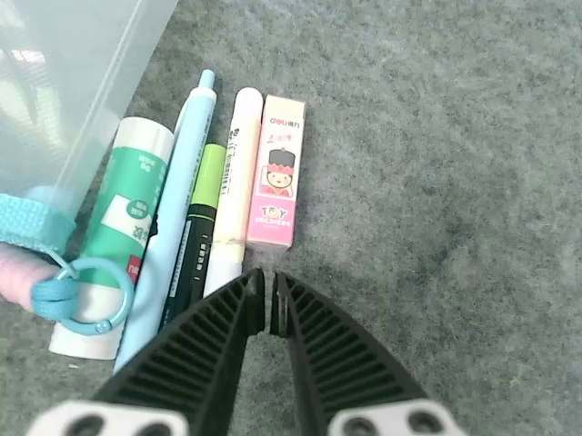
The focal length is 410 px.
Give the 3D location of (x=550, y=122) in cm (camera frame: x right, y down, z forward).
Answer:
(12.0, -4.6, 19.7)

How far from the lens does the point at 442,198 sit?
17.6cm

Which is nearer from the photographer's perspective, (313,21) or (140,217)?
(140,217)

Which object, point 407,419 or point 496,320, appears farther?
point 496,320

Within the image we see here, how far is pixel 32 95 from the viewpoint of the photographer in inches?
6.25

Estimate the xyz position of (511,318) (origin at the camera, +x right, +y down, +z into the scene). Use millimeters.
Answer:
(85, 40, 166)

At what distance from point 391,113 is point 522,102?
6.8 cm

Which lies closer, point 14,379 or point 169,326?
point 169,326

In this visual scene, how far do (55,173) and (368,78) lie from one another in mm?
136

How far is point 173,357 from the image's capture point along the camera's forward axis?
0.09m

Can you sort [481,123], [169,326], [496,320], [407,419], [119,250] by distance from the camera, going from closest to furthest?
[407,419] < [169,326] < [119,250] < [496,320] < [481,123]

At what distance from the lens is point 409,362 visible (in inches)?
6.06

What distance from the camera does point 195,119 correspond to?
15.6 centimetres

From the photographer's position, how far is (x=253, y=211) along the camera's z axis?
14.7cm

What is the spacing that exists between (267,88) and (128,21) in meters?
0.06

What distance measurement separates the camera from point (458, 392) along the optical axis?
15.3 centimetres

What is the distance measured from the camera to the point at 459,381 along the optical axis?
155 mm

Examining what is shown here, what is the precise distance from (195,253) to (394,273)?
7.7 cm

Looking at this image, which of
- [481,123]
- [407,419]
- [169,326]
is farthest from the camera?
[481,123]

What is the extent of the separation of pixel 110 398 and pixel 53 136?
116 mm

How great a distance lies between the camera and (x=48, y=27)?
0.549 ft

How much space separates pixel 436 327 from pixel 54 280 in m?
0.13

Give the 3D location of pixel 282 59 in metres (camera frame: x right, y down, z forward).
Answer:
(-0.008, -0.071, 0.182)
